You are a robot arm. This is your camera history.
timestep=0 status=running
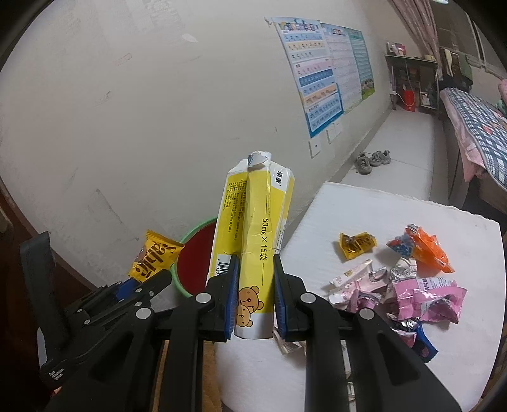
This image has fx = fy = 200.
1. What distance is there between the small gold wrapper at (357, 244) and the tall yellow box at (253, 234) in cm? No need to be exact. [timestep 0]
28 centimeters
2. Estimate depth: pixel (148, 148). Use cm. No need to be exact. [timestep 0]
42 centimeters
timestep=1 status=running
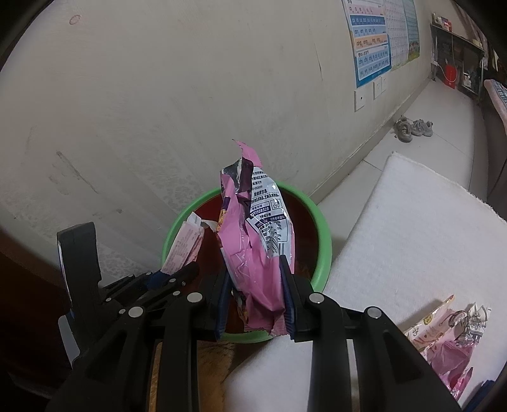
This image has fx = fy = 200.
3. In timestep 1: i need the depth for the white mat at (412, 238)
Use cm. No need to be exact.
20 centimeters
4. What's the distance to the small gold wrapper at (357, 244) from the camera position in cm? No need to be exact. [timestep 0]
31 centimeters
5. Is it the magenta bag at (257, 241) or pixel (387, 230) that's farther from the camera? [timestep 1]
pixel (387, 230)
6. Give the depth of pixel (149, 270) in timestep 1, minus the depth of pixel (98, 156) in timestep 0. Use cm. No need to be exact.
12 centimeters
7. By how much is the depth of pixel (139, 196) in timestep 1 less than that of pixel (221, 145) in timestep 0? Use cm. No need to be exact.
22 centimeters
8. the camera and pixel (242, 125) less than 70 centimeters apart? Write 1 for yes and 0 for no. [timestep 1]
1
